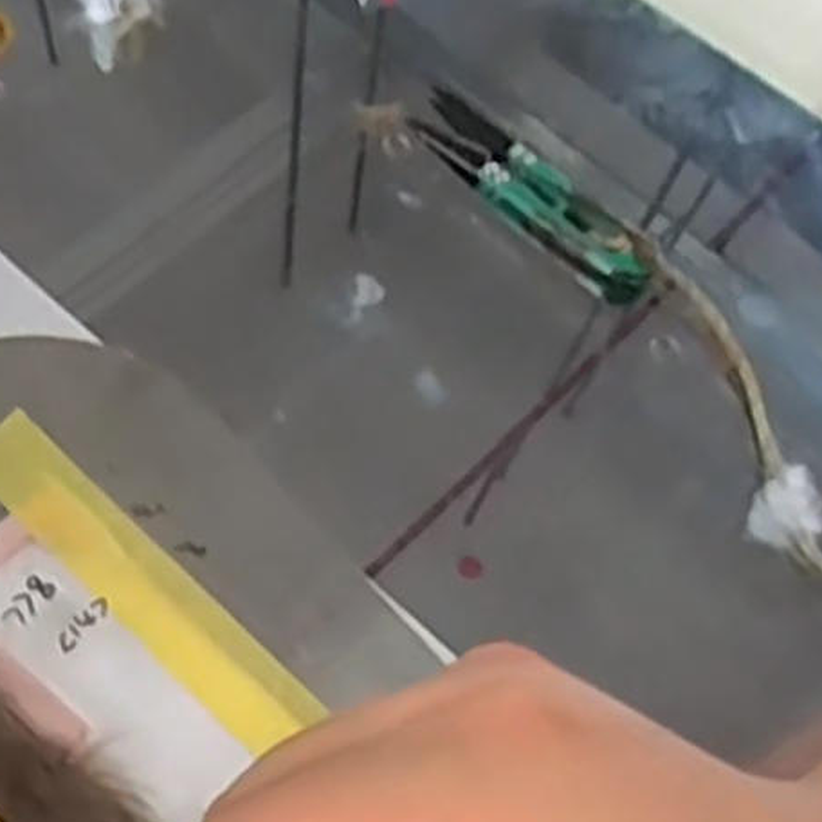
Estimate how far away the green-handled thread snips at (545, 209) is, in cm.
40.0
